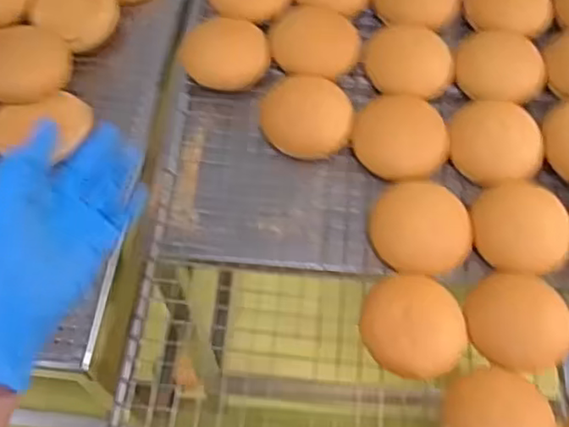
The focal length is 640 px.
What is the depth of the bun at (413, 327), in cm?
58.7
